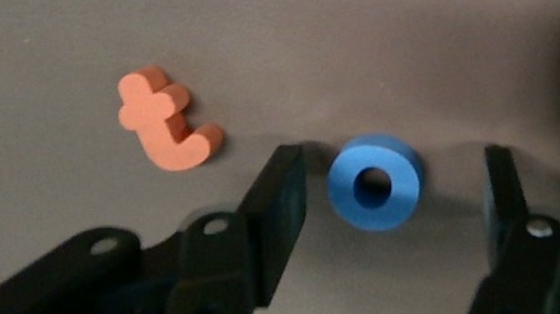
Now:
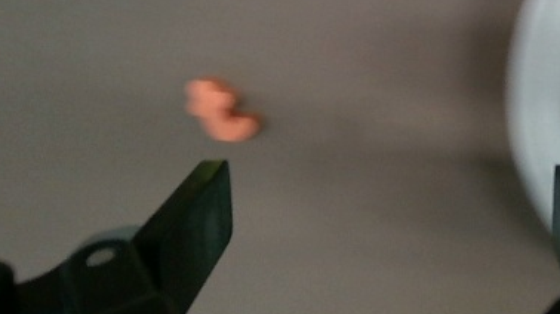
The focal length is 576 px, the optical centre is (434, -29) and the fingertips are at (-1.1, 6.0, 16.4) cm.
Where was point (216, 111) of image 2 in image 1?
[157, 123]
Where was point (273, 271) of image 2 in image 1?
out of view
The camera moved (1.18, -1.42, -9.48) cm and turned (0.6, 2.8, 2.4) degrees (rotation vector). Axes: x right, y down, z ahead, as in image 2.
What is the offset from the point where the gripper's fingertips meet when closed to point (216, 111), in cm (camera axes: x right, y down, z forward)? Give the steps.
In image 1: (157, 123)
Lens distortion: small
With the camera's turn undone = (157, 123) rotated by (-0.6, -2.8, -2.4) degrees = (128, 146)
Shift in x = 128 - 216 = -88 px
Pixels from centre = 128 - 434 = -306 px
Depth = (focal length * move right - pixels from centre * move ahead) / shift = (576 * 1.18 - (-306) * (-9.48)) / (-88) = (679.68 - 2900.88) / (-88) = -2221.2 / (-88) = 25.2 cm
Right of the camera = (x - centre x) * depth / focal length = (216 - 434) * 25.2 / 576 = -9.5 cm
Down from the camera = (y - centre y) * depth / focal length = (111 - (-29)) * 25.2 / 576 = 6.1 cm
Offset = (right, down, depth) - fingertips = (-9.5, 6.1, 25.2) - (-1.1, 6.0, 16.4) = (-8.4, 0.1, 8.8) cm
Would the fingertips close on that exact spot? no
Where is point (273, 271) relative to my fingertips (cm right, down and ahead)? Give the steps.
In image 1: out of view, so can't triangulate
Depth by eye ≈ 25.9 cm
Right of the camera ≈ -7.4 cm
Down from the camera ≈ 13.7 cm
Offset = (right, down, depth) - fingertips = (-7.4, 13.7, 25.9) - (-1.1, 6.0, 16.4) = (-6.3, 7.7, 9.5) cm
Would the fingertips close on that exact spot? no
